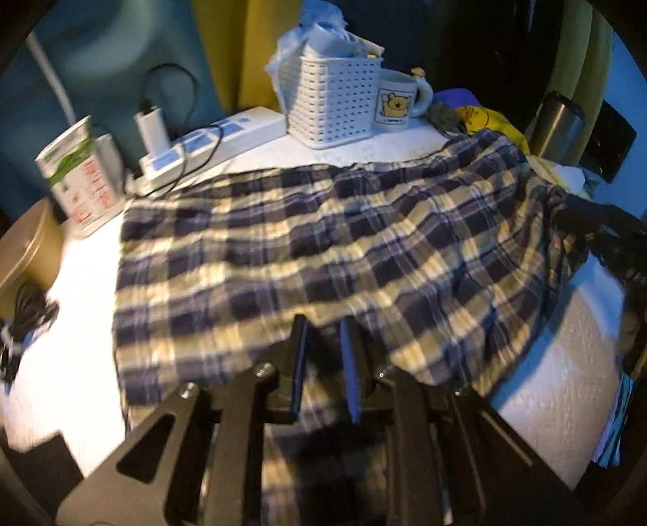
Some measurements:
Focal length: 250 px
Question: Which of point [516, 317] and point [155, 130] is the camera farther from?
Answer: Point [155, 130].

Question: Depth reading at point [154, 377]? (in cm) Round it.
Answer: 12 centimetres.

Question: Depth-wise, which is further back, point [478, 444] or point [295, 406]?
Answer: Point [295, 406].

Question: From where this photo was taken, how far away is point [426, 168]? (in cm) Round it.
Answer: 21 centimetres.

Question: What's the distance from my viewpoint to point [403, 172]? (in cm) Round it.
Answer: 21 centimetres.

